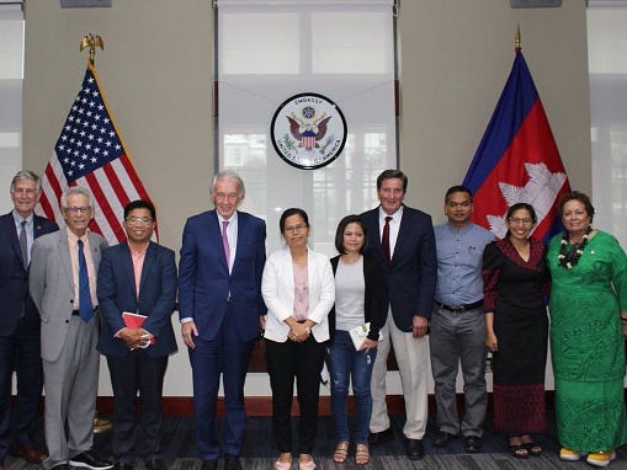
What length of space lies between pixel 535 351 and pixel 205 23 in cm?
320

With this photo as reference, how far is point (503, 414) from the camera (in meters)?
3.08

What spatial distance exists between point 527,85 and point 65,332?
3.41 metres

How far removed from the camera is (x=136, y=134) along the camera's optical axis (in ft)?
13.1

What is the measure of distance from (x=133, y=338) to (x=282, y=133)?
198cm

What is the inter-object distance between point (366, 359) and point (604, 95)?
292 cm

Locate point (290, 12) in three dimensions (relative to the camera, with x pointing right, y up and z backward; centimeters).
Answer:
(-18, 171, -411)

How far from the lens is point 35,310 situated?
2.89 meters

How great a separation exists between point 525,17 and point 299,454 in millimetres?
3505

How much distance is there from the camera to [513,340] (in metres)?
3.05

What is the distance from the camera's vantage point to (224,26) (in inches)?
160

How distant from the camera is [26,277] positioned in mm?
2869

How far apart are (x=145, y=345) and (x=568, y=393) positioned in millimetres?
2324

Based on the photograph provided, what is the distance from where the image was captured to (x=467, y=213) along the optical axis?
3187mm

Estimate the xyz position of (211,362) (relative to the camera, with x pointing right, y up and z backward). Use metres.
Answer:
(-0.54, -0.67, -2.82)

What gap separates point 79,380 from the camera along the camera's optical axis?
112 inches

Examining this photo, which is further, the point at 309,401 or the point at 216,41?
the point at 216,41

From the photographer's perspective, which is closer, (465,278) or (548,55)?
(465,278)

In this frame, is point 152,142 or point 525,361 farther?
point 152,142

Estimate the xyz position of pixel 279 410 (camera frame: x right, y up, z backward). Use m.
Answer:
(-0.18, -0.92, -2.82)

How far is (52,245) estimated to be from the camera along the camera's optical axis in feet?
9.08
